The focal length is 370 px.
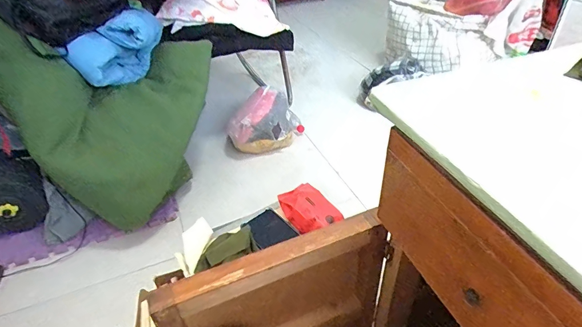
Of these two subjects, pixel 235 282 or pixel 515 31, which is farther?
pixel 515 31

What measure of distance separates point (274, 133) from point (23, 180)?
2.811 ft

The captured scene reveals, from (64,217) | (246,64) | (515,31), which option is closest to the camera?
(64,217)

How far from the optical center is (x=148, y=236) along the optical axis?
47.97 inches

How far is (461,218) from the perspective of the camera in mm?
328

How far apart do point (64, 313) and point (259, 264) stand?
0.929 meters

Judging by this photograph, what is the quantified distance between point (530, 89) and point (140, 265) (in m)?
1.119

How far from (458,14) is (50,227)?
1857mm

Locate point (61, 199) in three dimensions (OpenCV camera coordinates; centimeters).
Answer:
(-75.1, 11.7, 121.5)

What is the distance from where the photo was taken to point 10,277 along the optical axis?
1068mm

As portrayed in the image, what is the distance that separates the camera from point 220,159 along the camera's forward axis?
1473 millimetres

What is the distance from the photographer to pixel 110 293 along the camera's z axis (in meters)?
1.131

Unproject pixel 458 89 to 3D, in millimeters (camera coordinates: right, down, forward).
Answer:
(177, -78, 392)

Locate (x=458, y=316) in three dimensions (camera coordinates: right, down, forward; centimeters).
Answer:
(16.4, 15.0, 36.3)

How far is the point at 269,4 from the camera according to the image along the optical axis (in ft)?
5.127

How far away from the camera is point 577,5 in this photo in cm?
163.9

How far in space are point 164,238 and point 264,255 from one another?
828 millimetres

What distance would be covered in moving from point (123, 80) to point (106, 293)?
746mm

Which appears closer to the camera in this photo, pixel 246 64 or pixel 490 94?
pixel 490 94

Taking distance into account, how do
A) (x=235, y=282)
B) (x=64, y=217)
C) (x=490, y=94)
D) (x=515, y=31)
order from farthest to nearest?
(x=515, y=31) > (x=64, y=217) > (x=235, y=282) > (x=490, y=94)

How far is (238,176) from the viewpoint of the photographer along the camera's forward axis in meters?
1.449

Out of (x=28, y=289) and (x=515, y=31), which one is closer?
(x=28, y=289)

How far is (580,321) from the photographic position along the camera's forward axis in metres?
0.237
